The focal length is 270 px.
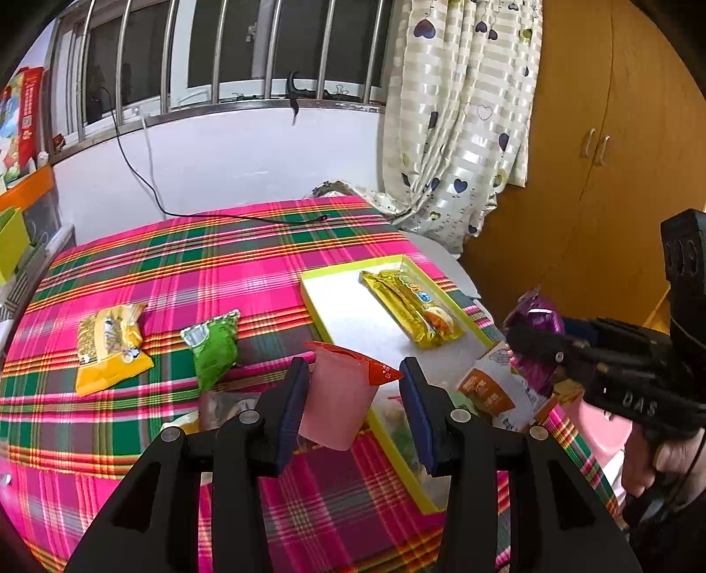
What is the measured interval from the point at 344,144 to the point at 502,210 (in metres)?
0.622

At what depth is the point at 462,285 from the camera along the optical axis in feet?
2.626

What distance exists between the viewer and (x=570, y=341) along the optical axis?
4.38 inches

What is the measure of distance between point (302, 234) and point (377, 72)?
616 mm

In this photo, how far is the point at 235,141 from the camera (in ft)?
1.914

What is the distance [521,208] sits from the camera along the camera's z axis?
0.794 metres

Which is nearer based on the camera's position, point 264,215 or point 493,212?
point 264,215

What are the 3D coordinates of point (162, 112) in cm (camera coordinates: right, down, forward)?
(-48.5, -47.3, 44.8)

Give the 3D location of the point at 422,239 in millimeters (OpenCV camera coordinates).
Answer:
(232, -183, 851)

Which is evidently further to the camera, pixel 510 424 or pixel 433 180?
pixel 433 180

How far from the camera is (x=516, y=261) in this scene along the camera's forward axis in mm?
870

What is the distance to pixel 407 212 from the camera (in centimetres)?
82.0

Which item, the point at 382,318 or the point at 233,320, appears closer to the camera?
the point at 233,320

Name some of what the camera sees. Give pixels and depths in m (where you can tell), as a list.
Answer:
- yellow packet (108, 347)
- pink jelly cup (335, 405): 0.109 m
- green packet (212, 347): 0.221 m
- black cable (247, 216)
- pink stool (605, 432)

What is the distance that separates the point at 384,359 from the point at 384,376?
17.0 centimetres

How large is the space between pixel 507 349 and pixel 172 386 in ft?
1.096

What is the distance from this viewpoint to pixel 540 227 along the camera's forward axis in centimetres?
74.1

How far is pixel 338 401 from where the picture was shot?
0.356 ft
